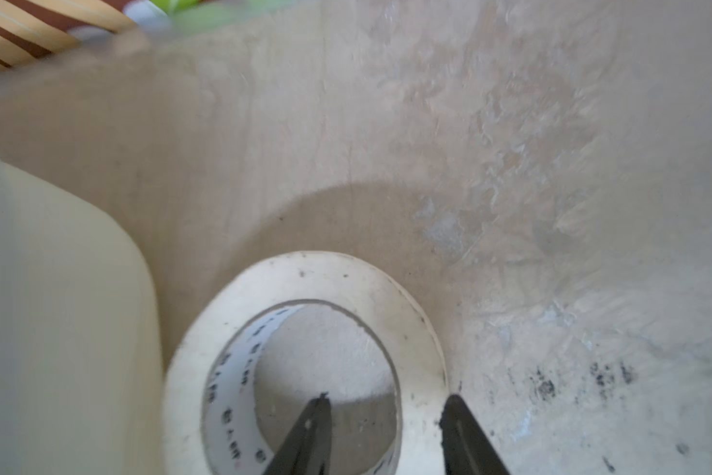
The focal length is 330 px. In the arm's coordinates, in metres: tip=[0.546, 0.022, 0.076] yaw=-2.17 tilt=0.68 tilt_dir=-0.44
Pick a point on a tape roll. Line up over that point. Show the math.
Tape roll: pixel (218, 453)
Where the gripper would land: (393, 392)
Gap right in the image ≈ -0.073 m
Gap up in the image ≈ -0.027 m
Image right, in the arm's axes = (cos(yaw), sin(yaw)) = (cos(-2.17), sin(-2.17)) = (-0.564, -0.826)
Image up, in the arm's axes = (-sin(yaw), cos(yaw)) = (0.826, -0.564)
Move = gap right · image right + gap up · image up = -0.073 · (-0.564, -0.826) + (-0.027) · (0.826, -0.564) = (0.019, 0.076) m
Target = tip + move = (0.546, 0.022) + (0.019, 0.076) = (0.565, 0.098) m
Distance to move = √(0.019² + 0.076²) = 0.078 m
Lined up before the move (within 0.02 m)? 0.078 ≥ 0.02, so no
